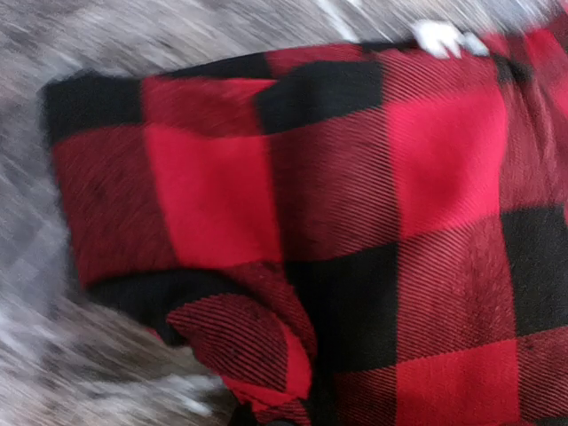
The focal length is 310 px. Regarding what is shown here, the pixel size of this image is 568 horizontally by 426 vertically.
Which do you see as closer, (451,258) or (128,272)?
(128,272)

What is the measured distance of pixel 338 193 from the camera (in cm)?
10.1

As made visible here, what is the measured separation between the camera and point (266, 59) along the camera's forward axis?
0.325ft

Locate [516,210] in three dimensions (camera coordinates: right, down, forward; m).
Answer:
(0.123, -0.002, 0.122)

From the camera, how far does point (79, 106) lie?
8.0 centimetres

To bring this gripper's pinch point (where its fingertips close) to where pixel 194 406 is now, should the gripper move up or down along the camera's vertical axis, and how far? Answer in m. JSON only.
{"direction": "down", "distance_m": 0.026}

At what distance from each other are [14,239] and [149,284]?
0.054 meters

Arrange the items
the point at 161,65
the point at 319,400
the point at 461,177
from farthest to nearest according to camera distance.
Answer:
the point at 461,177
the point at 161,65
the point at 319,400

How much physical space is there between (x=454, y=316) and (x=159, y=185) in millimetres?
120

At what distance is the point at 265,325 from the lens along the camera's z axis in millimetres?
81

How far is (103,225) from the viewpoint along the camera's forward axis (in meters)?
0.084

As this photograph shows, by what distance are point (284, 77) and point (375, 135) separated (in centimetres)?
3.8

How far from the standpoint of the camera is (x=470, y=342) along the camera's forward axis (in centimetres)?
10.4

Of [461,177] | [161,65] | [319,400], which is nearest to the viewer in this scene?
[319,400]

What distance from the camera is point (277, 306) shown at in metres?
0.090

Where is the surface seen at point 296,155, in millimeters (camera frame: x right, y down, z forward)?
(7, -19, 100)

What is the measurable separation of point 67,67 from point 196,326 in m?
0.093

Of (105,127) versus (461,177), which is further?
(461,177)

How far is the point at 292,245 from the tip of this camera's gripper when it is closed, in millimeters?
45

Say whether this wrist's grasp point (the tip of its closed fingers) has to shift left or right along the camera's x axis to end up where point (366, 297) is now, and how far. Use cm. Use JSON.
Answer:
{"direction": "right", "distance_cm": 2.9}

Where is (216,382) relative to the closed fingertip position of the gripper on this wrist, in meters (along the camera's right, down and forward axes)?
(-0.026, 0.014, 0.016)

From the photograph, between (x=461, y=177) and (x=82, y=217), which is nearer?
(x=82, y=217)

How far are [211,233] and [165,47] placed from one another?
0.213ft

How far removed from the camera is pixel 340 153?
0.099m

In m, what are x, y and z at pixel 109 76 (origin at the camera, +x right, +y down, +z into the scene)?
(-0.055, -0.045, 0.083)

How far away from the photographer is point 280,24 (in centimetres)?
10.0

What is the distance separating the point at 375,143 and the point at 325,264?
4.6 cm
